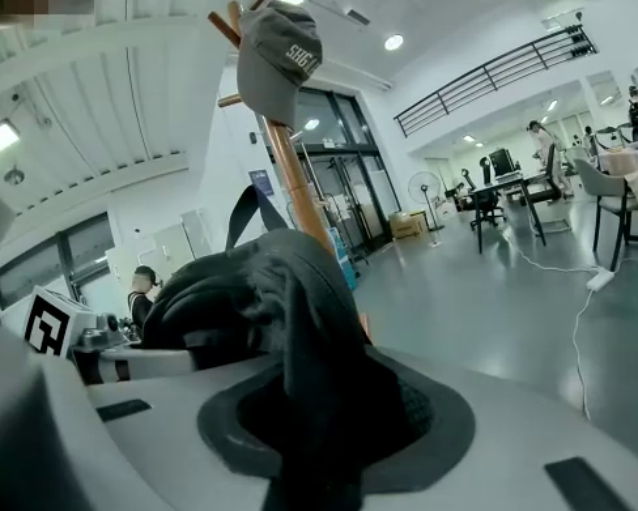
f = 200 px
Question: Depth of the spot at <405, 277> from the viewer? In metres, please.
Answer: 2.32

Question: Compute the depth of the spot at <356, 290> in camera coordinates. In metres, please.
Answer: 2.56

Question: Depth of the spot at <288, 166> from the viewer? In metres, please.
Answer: 0.26

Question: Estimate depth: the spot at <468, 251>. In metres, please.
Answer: 2.14

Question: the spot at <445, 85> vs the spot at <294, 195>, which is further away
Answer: spot at <445, 85>

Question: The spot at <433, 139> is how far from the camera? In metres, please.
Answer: 4.43

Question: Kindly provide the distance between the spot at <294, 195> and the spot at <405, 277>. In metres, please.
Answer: 2.37

